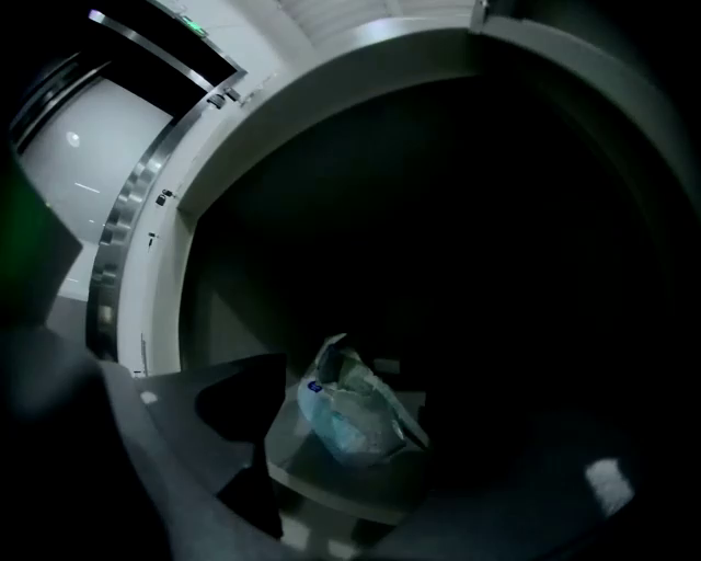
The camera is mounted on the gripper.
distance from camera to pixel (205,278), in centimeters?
Pixel (205,278) lies at roughly 13.9 cm from the camera.
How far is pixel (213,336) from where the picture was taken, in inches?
Pixel (213,336) is at a depth of 5.2 in.
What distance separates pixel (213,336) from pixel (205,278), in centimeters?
The distance of pixel (213,336) from pixel (205,278) is about 6.0 cm.
